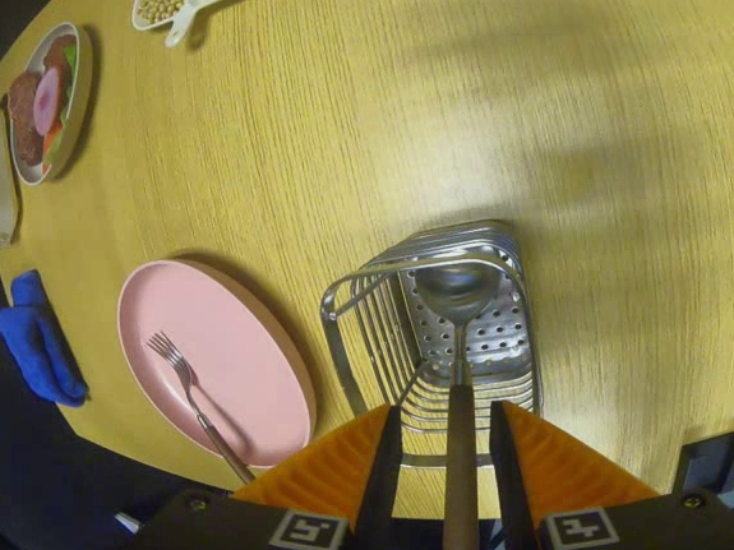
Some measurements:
Is the fork at (192, 391) nearer the camera than the point at (466, 211), or is it the reverse?

In the depth comparison of the fork at (192, 391) and the point at (466, 211), the closer one is the point at (466, 211).

Which is the more faraway one, the point at (679, 55) or the point at (638, 383)?

When the point at (679, 55) and the point at (638, 383) are compared by camera distance, the farther is the point at (638, 383).

Looking at this photo, what's the depth of the pink plate at (249, 332)? A rough figure will do.

The photo places the pink plate at (249, 332) at a depth of 30 cm.

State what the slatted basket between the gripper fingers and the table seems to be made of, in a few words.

shiny metal

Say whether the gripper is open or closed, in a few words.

partly open

Estimate depth: the point at (476, 82). A rough figure will do.

Relative to the camera, the point at (476, 82) sits at a depth of 21 cm.

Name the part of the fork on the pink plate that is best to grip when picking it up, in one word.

handle

